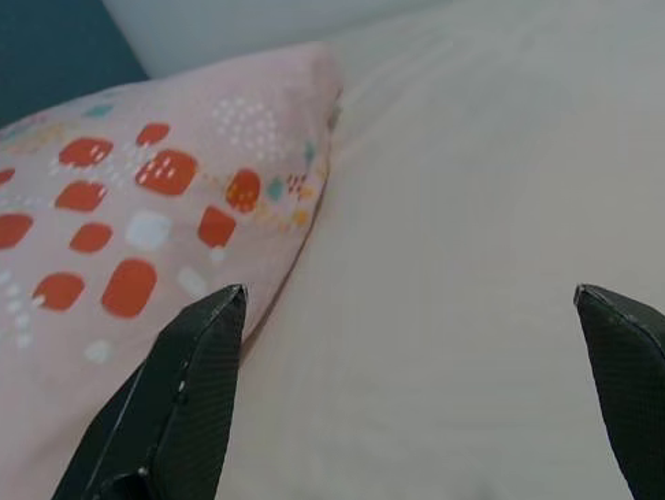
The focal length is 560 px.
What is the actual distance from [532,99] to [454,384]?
307mm

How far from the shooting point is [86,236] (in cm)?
33.0

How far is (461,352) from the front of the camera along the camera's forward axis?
301 mm

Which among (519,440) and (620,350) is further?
(519,440)

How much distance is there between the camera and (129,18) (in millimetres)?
902

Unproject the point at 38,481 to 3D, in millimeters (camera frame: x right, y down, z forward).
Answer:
(-127, 100, 250)

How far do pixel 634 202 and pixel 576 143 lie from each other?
0.09 meters

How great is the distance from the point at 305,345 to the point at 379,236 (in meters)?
0.11

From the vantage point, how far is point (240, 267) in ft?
1.26

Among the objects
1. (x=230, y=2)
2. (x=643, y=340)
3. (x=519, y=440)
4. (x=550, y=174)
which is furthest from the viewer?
(x=230, y=2)

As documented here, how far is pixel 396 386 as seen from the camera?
0.30 m

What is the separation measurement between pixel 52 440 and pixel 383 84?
1.670 feet

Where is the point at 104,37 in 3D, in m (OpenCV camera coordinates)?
(-0.360, -0.337, 0.884)

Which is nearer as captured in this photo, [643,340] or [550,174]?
[643,340]

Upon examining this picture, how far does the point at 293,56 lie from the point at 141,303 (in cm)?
31.7

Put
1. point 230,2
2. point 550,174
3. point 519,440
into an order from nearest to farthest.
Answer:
point 519,440 < point 550,174 < point 230,2

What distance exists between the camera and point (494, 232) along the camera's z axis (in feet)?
1.20

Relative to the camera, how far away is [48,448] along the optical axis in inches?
10.15

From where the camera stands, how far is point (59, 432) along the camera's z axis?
0.26 metres

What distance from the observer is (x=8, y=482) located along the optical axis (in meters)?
0.24

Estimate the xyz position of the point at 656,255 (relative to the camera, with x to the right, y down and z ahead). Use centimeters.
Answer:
(18.0, 0.3, 29.6)

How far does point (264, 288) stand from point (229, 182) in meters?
0.08

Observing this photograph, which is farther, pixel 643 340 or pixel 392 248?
pixel 392 248
